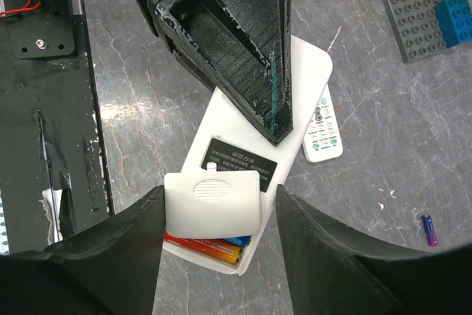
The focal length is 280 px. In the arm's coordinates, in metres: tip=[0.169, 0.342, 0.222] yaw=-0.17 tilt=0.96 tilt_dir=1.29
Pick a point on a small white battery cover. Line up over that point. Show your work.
Small white battery cover: at (212, 198)
Spot straight below the gripper: (221, 190)
Offset right in the image ≈ -0.005 m
Offset up in the image ≈ -0.004 m
Image right, in the arm's axes = (cos(yaw), sin(yaw)) = (cos(-0.17), sin(-0.17)) = (0.986, -0.169)
Image up, in the arm's axes = (-sin(yaw), cos(yaw)) = (0.169, 0.986)
Move = offset right · image right + offset up · image up = -0.005 · (0.986, -0.169) + (-0.004) · (0.169, 0.986) = (-0.006, -0.003) m
Target = tip + move = (0.169, 0.342) + (-0.006, -0.003) = (0.163, 0.339) m
Distance to move = √((-0.006)² + (-0.003)²) = 0.007 m
Lined up already (within 0.02 m)? 0.007 < 0.02, so yes
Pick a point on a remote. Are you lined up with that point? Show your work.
Remote: at (322, 147)
Spot straight below the gripper: (221, 190)
Offset right in the image ≈ 0.157 m
Offset up in the image ≈ 0.043 m
Image right, in the arm's axes = (cos(yaw), sin(yaw)) = (cos(-0.17), sin(-0.17)) = (0.986, -0.169)
Image up, in the arm's axes = (-sin(yaw), cos(yaw)) = (0.169, 0.986)
Move = offset right · image right + offset up · image up = 0.157 · (0.986, -0.169) + 0.043 · (0.169, 0.986) = (0.162, 0.016) m
Target = tip + move = (0.169, 0.342) + (0.162, 0.016) = (0.331, 0.358) m
Distance to move = √(0.162² + 0.016²) = 0.163 m
Lined up (within 0.02 m)? 0.163 ≥ 0.02, so no
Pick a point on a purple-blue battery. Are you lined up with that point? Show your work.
Purple-blue battery: at (427, 219)
Spot straight below the gripper: (221, 190)
Offset right in the image ≈ 0.321 m
Offset up in the image ≈ -0.055 m
Image right, in the arm's axes = (cos(yaw), sin(yaw)) = (cos(-0.17), sin(-0.17)) = (0.986, -0.169)
Image up, in the arm's axes = (-sin(yaw), cos(yaw)) = (0.169, 0.986)
Move = offset right · image right + offset up · image up = 0.321 · (0.986, -0.169) + (-0.055) · (0.169, 0.986) = (0.307, -0.108) m
Target = tip + move = (0.169, 0.342) + (0.307, -0.108) = (0.476, 0.234) m
Distance to move = √(0.307² + (-0.108)²) = 0.325 m
Lined up (within 0.02 m)? 0.325 ≥ 0.02, so no
